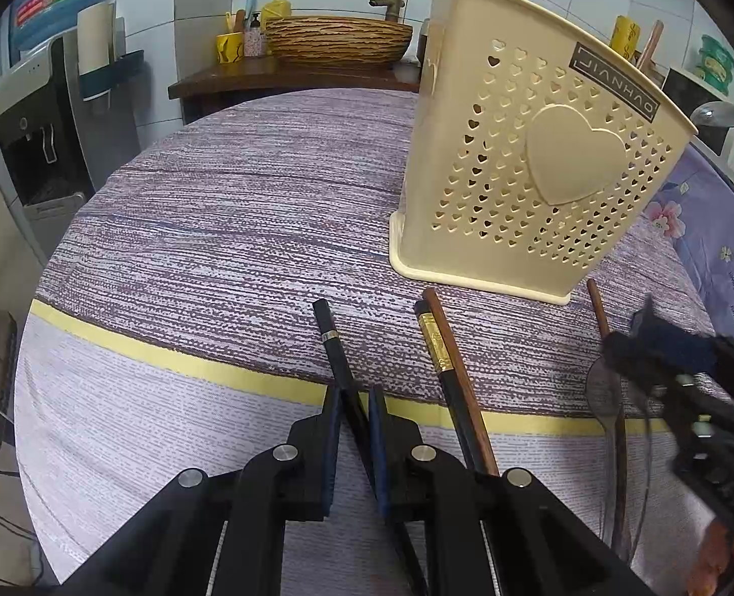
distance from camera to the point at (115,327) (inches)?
5.1 in
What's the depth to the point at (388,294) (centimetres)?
16.6 cm
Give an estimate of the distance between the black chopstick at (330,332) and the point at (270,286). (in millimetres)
44 mm
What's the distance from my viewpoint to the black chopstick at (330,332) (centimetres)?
14.5 cm
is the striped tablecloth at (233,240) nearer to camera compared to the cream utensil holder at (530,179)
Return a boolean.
false
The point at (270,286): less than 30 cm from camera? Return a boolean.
true
